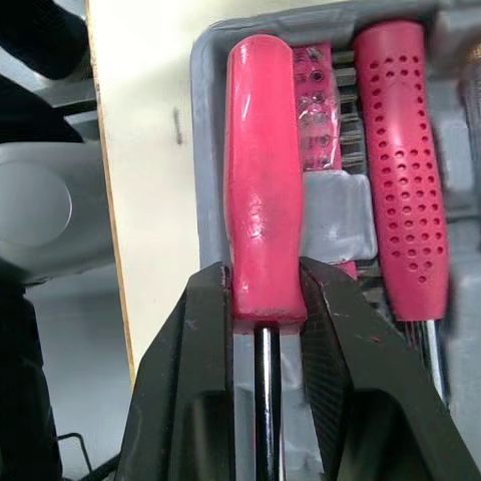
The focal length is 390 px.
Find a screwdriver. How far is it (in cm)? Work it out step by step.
Position in the image: (262, 169)
Edge pixels: (233, 259), (298, 257)
Apparent span = sqrt((298 - 233)^2 + (259 - 257)^2) = 65 px
Real span: about 1.4 cm
Depth = focal length * real span / apparent span = 390 * 1.4 / 65 = 8.4 cm
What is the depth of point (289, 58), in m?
0.101
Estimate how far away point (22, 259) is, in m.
0.250
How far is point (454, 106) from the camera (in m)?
0.137
